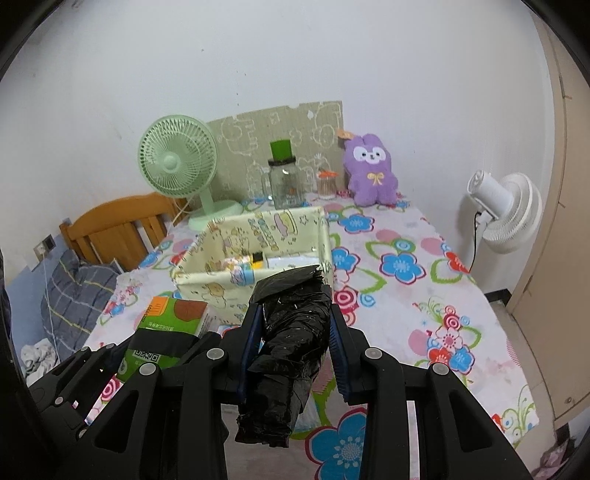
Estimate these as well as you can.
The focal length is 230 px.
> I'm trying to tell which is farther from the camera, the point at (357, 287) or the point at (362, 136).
The point at (362, 136)
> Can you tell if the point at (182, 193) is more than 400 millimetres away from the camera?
Yes
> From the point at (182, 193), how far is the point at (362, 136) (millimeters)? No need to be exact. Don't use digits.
Five hundred thirty-three millimetres
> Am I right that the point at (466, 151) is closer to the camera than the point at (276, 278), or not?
No
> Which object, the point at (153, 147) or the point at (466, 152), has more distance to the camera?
The point at (466, 152)
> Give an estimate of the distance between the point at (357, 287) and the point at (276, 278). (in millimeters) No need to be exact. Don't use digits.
Two hundred twenty-nine millimetres
